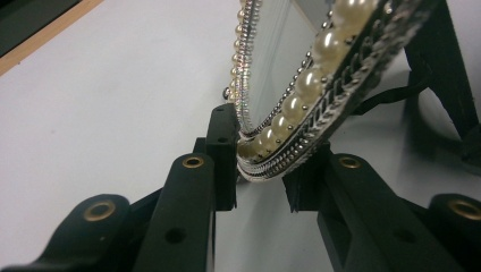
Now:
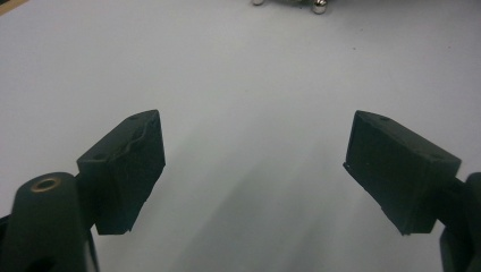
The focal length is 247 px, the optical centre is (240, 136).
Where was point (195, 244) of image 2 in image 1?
out of view
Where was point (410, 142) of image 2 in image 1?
on the gripper
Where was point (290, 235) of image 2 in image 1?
out of view
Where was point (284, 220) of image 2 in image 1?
out of view
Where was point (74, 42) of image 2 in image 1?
out of view
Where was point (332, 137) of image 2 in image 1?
out of view
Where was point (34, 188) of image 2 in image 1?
on the gripper
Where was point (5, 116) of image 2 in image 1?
out of view
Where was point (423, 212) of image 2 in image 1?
on the gripper
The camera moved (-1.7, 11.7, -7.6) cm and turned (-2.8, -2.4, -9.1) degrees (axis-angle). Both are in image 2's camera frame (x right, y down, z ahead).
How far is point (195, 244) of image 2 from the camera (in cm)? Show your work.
Match in image 1: out of view, so can't triangulate
Estimated depth: about 11.7 cm
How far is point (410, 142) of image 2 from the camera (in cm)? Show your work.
Match in image 1: it moves with the camera, so can't triangulate
Estimated depth: about 7.6 cm
